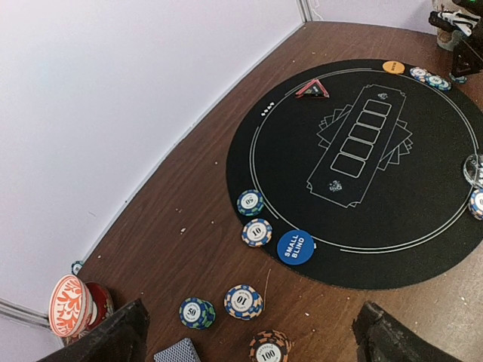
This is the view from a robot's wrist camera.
How much does the wrist need to advance for the fingertips to be even with the teal poker chip near x=250, y=200, in meters?
Answer: 0.272 metres
Report the distance the blue button lies ahead of the fingertips along the gripper's heading. Report lengths in meters.
Answer: 0.195 metres
Does the direction the gripper faces take it within 0.04 metres of the teal poker chip near x=250, y=200?
Answer: nope
What left-right shift would put the TCP in line with the blue button, in meters?
Answer: 0.058 metres right
